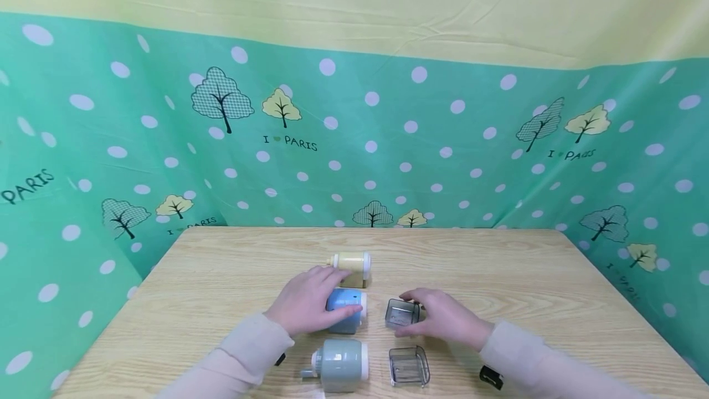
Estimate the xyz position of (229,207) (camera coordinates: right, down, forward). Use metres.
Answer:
(-0.323, 0.021, 0.644)

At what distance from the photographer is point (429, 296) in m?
0.416

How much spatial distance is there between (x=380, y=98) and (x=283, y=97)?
17.7 centimetres

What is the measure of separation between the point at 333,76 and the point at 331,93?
3.1 cm

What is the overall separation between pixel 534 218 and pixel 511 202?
0.313 feet

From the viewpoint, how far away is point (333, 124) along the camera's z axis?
0.482 metres

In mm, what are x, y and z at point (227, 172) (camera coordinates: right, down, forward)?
(-291, -68, 572)

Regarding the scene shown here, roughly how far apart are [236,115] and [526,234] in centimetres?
75.4

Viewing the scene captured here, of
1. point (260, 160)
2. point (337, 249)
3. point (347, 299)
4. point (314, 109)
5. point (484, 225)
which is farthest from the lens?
point (484, 225)

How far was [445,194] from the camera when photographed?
0.619m

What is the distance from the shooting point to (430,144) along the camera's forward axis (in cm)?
52.4

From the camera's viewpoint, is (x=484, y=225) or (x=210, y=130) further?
(x=484, y=225)

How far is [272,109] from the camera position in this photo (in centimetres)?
49.0

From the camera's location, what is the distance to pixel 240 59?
0.440 metres

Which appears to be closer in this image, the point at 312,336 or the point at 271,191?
the point at 312,336

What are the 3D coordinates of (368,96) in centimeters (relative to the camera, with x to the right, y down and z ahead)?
(1.8, -20.7, 46.9)

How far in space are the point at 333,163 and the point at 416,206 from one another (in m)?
0.246

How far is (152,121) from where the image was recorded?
0.519 meters

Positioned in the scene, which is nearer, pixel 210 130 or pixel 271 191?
pixel 210 130

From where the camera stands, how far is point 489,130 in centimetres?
50.2

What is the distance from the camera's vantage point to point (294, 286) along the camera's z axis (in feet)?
1.307

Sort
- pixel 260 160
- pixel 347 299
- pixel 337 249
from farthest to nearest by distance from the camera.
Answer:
1. pixel 337 249
2. pixel 260 160
3. pixel 347 299

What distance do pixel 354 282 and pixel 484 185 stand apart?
384 mm
